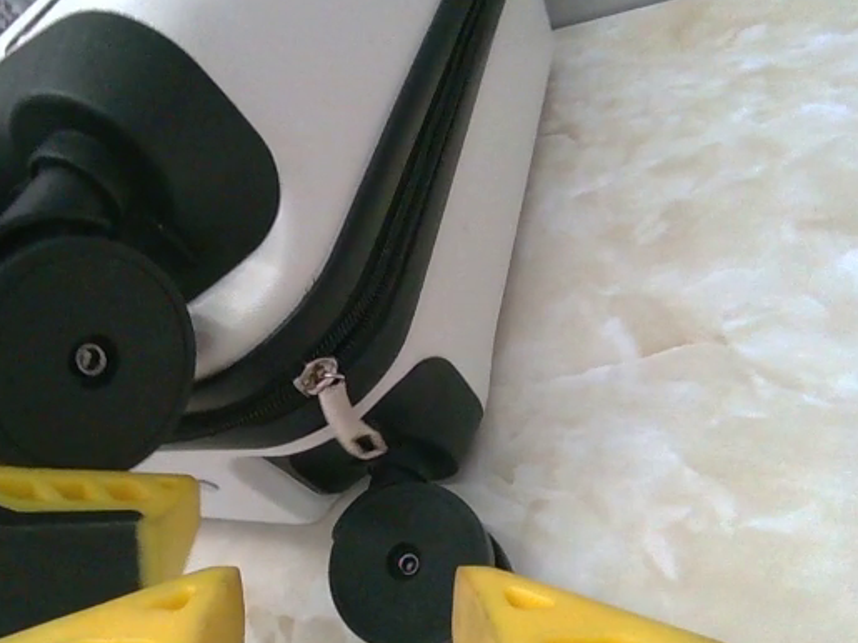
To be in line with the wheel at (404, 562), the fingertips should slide 19 mm to the right.
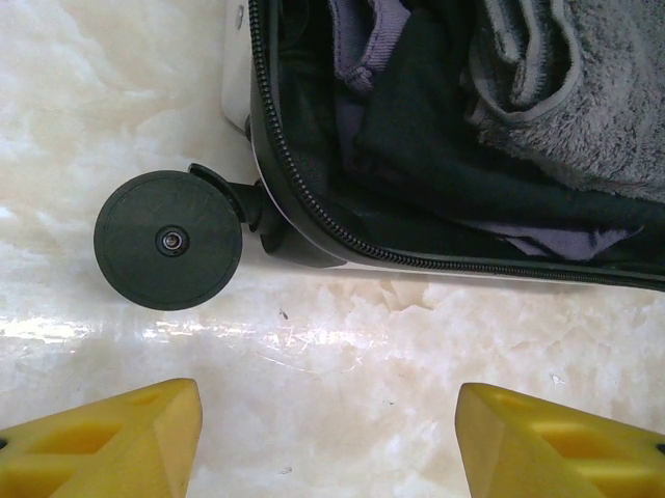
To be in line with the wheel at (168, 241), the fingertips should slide 65 mm to the left.
